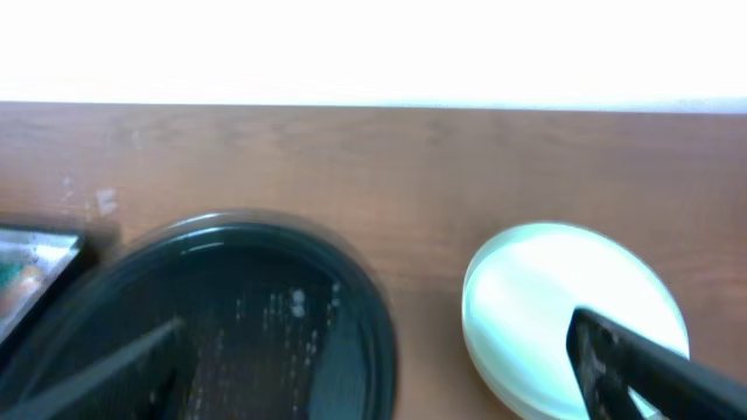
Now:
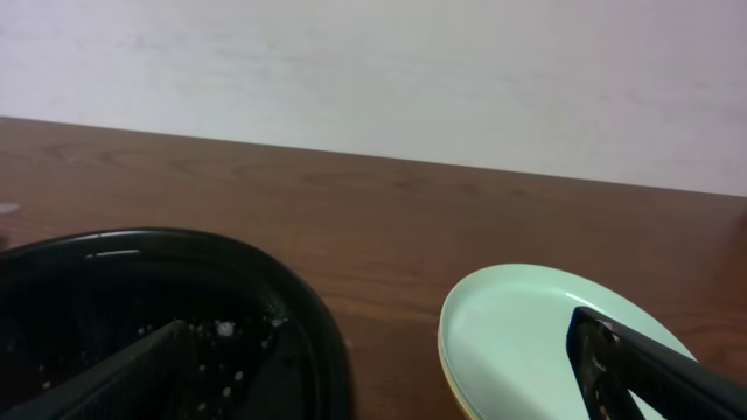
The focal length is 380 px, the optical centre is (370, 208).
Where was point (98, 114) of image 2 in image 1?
[143, 81]
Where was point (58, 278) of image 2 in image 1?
[167, 263]
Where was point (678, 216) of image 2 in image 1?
[724, 135]
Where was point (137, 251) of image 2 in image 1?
[216, 234]
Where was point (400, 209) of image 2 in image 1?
[432, 160]
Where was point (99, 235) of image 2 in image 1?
[185, 223]
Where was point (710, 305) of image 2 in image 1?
[722, 244]
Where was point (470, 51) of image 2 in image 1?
out of view
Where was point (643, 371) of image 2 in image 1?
on the gripper
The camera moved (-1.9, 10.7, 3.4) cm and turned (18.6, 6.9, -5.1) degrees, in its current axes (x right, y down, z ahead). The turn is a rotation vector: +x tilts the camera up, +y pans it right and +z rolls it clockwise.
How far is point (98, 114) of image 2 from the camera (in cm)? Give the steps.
Same point in image 1: (143, 81)
Lens distortion: small
Without the rotation = (143, 81) rotated by (-18.6, -6.9, 5.1) degrees = (100, 182)
Parallax in y = 182 - 114 = 68 px
Pixels from centre = 182 - 208 = -26 px
Depth = (focal length * move down - pixels from centre * move ahead) / parallax = (380 * 10.7 - (-26) * 3.4) / 68 = (4066 - (-88.4)) / 68 = 4154.4 / 68 = 61.1 cm
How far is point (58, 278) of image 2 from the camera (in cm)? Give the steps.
Same point in image 1: (167, 263)
Lens distortion: small
Without the rotation = (167, 263) rotated by (-18.6, -6.9, 5.1) degrees = (66, 386)
Parallax in y = 386 - 278 = 108 px
Pixels from centre = 386 - 208 = 178 px
Depth = (focal length * move down - pixels from centre * move ahead) / parallax = (380 * 10.7 - 178 * 3.4) / 108 = (4066 - 605.2) / 108 = 3460.8 / 108 = 32.0 cm
